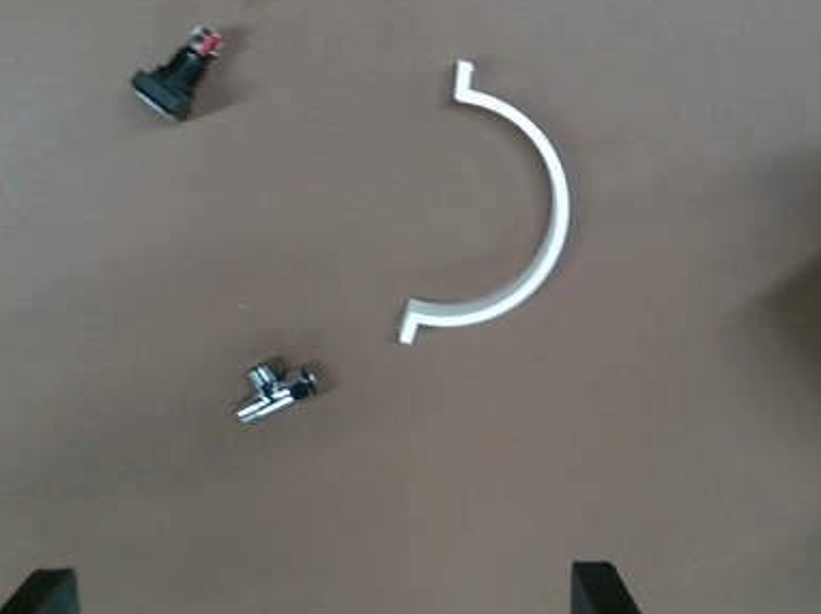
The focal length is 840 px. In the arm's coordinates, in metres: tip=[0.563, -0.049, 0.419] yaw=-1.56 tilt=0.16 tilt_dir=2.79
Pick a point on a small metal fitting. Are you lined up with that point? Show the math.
Small metal fitting: at (274, 389)
Spot straight below the gripper: (403, 211)
Offset right in the image ≈ -0.093 m
Offset up in the image ≈ -0.124 m
Image right, in the arm's axes = (cos(yaw), sin(yaw)) = (cos(-1.56), sin(-1.56)) = (0.011, -1.000)
Image up, in the arm's axes = (-sin(yaw), cos(yaw)) = (1.000, 0.011)
Move = offset right × image right + offset up × image up = -0.093 × (0.011, -1.000) + (-0.124) × (1.000, 0.011) = (-0.125, 0.092) m
Target = tip + move = (0.563, -0.049) + (-0.125, 0.092) = (0.438, 0.043) m
Distance to move = √((-0.125)² + 0.092²) = 0.155 m
Lined up (within 0.02 m)? 0.155 ≥ 0.02, so no
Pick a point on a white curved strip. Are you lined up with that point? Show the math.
White curved strip: at (435, 314)
Spot straight below the gripper: (403, 211)
Offset right in the image ≈ 0.021 m
Offset up in the image ≈ -0.070 m
Image right, in the arm's axes = (cos(yaw), sin(yaw)) = (cos(-1.56), sin(-1.56)) = (0.011, -1.000)
Image up, in the arm's axes = (-sin(yaw), cos(yaw)) = (1.000, 0.011)
Move = offset right × image right + offset up × image up = 0.021 × (0.011, -1.000) + (-0.070) × (1.000, 0.011) = (-0.070, -0.022) m
Target = tip + move = (0.563, -0.049) + (-0.070, -0.022) = (0.493, -0.071) m
Distance to move = √((-0.070)² + (-0.022)²) = 0.073 m
Lined up (within 0.02 m)? 0.073 ≥ 0.02, so no
